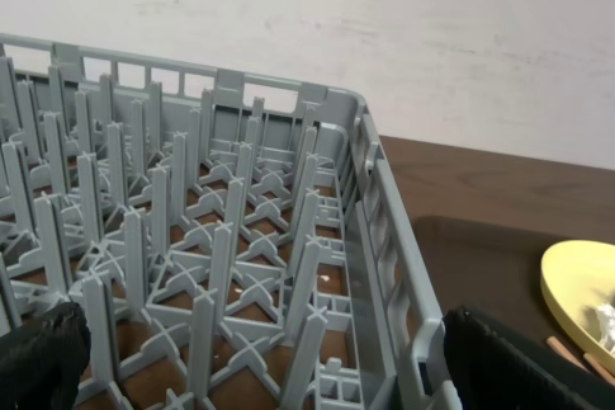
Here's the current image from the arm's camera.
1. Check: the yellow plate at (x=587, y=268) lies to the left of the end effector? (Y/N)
N
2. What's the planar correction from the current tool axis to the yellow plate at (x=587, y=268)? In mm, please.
right 311 mm, then down 174 mm
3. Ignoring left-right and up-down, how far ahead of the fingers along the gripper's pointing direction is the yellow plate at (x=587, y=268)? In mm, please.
244 mm
